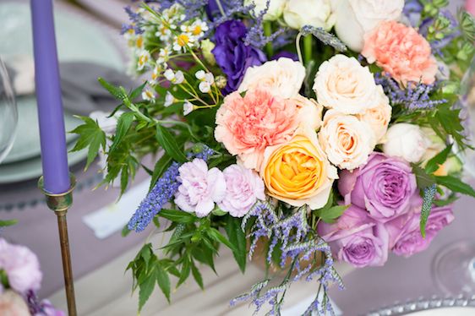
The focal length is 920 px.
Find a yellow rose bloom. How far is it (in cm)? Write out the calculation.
Location: (298, 171)
Endpoints: (284, 144), (318, 208)
Size in the image = √((318 − 284)² + (208 − 144)²) = 72 px
Actual size ≈ 5.8 cm
Depth = focal length × actual size / size in the image = 920 × 5.8 / 72 = 74.1 cm
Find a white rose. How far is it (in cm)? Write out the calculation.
Location: (346, 85)
Endpoints: (318, 71), (377, 103)
Size in the image = √((377 − 318)² + (103 − 71)²) = 67 px
Actual size ≈ 5.5 cm
Depth = focal length × actual size / size in the image = 920 × 5.5 / 67 = 75.5 cm
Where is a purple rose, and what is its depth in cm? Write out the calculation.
Location: (379, 187)
Endpoints: (338, 185), (417, 189)
Size in the image = √((417 − 338)² + (189 − 185)²) = 79 px
Actual size ≈ 6.6 cm
Depth = focal length × actual size / size in the image = 920 × 6.6 / 79 = 76.9 cm
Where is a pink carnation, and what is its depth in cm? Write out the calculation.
Location: (254, 124)
Endpoints: (216, 139), (296, 107)
Size in the image = √((296 − 216)² + (139 − 107)²) = 86 px
Actual size ≈ 6.8 cm
Depth = focal length × actual size / size in the image = 920 × 6.8 / 86 = 72.7 cm
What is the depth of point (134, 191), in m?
0.990
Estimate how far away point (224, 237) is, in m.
0.752
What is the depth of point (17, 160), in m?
0.935
